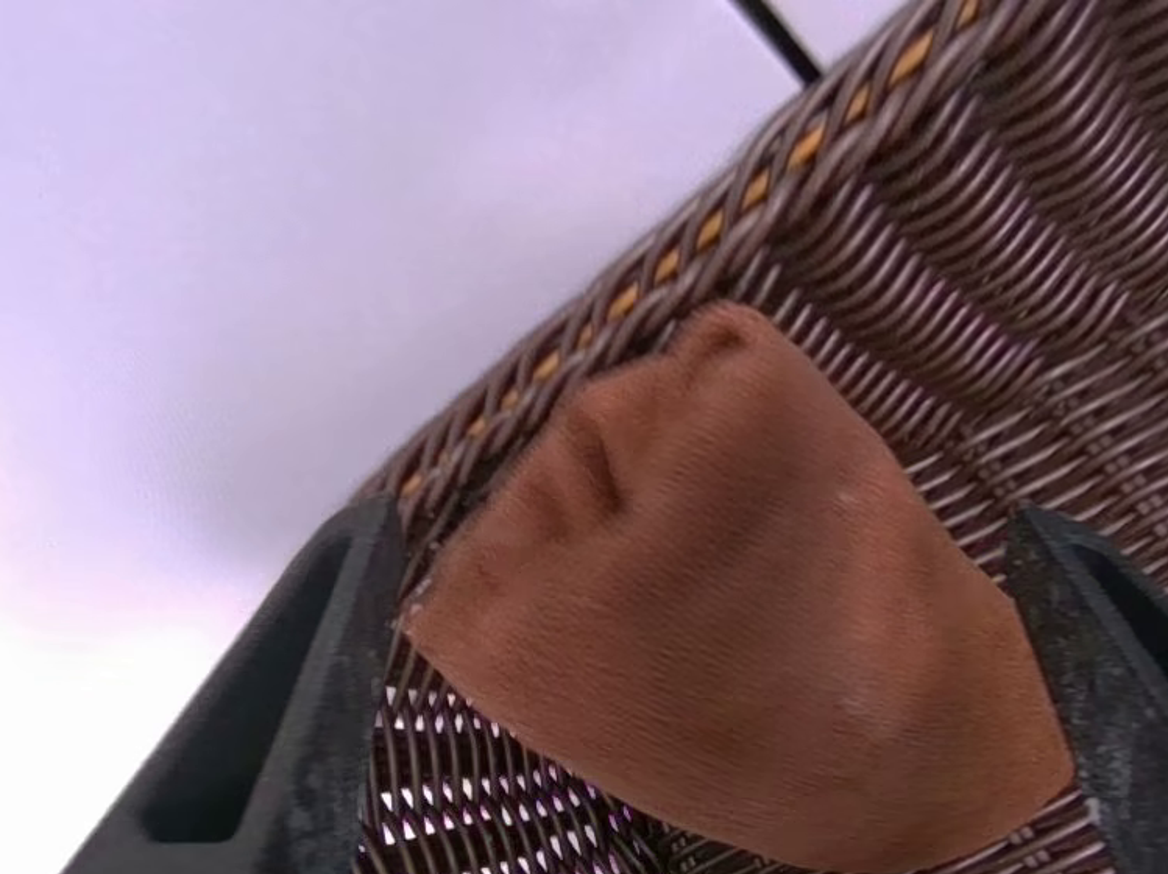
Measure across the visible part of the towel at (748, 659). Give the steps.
Real size ~ 7.1 cm
Endpoints: (613, 795), (917, 492)
Size in the image = sqrt((917 - 613)**2 + (795 - 492)**2) = 429 px
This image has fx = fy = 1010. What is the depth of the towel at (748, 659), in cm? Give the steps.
Distance from the camera = focal length * real size / size in the image = 1010 * 7.1 / 429 = 16.7 cm
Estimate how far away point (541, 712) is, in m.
0.157
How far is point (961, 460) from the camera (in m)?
0.243
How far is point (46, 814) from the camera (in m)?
0.332
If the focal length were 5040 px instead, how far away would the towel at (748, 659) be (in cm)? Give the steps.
Distance from the camera = focal length * real size / size in the image = 5040 * 7.1 / 429 = 83.4 cm
